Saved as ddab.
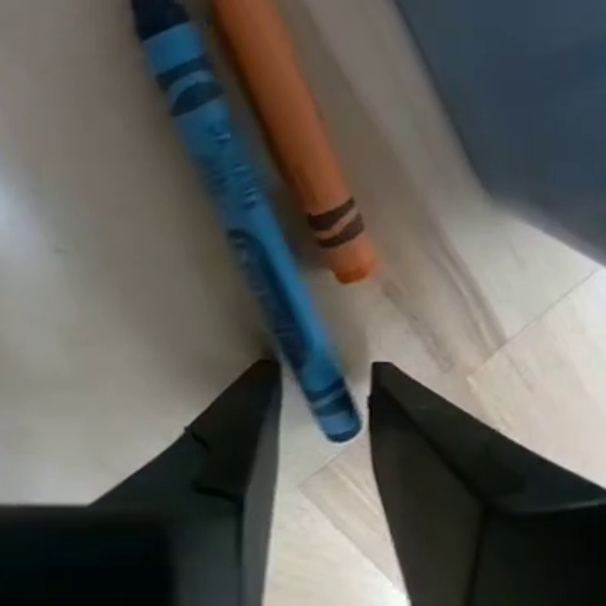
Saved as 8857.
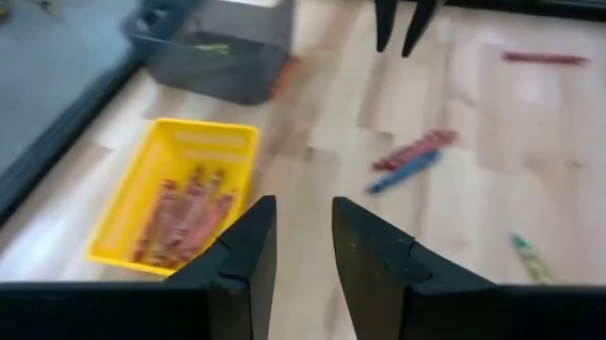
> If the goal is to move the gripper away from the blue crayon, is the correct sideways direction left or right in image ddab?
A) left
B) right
B) right
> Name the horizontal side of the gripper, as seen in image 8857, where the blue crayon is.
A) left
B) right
B) right
